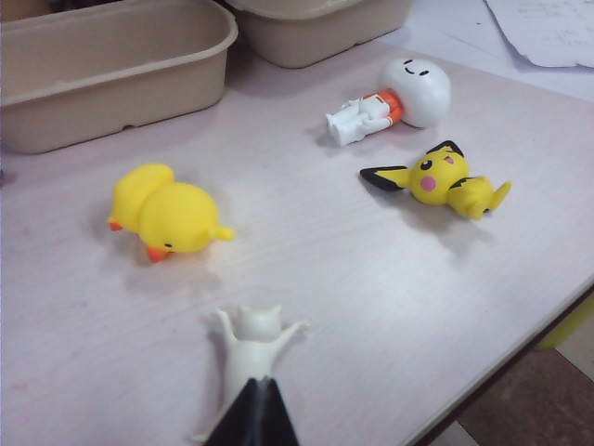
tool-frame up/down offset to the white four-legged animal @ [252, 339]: 0.045m down.
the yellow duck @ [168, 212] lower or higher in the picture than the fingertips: Higher.
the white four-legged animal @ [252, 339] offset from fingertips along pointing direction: 0.062m.
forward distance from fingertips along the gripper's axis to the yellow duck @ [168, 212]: 0.106m.
